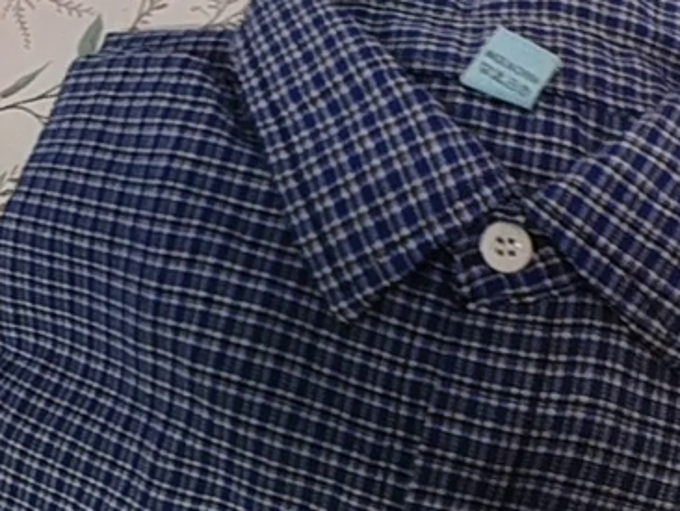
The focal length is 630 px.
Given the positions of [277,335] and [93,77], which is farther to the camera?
[93,77]

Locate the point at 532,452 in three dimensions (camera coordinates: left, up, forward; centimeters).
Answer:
(-4.5, -4.5, 13.7)

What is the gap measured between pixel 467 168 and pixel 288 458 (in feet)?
0.271

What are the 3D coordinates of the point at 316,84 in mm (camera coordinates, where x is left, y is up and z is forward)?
(6, 46, 167)

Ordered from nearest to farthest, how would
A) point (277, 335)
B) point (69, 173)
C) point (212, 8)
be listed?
1. point (277, 335)
2. point (69, 173)
3. point (212, 8)

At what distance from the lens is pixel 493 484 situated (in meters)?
0.137

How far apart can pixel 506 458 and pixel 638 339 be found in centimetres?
4.2

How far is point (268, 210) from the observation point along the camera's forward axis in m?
0.165

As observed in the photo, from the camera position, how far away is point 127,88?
18.1 cm

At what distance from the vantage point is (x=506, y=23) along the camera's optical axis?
174 millimetres

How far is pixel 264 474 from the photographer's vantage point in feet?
0.496

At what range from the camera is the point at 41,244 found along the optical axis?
175mm

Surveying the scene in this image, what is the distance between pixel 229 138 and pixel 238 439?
80 millimetres

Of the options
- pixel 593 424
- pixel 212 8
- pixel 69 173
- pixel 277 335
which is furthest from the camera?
pixel 212 8

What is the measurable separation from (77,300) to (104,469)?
0.051m

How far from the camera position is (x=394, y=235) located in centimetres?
15.1

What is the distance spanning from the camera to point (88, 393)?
17.6 centimetres

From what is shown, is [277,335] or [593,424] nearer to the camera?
[593,424]

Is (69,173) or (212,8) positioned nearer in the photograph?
(69,173)

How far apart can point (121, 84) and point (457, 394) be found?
0.133 metres

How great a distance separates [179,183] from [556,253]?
98 mm

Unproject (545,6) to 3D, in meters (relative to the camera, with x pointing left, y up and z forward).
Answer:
(-0.062, 0.074, 0.172)

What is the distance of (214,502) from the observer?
0.157 metres
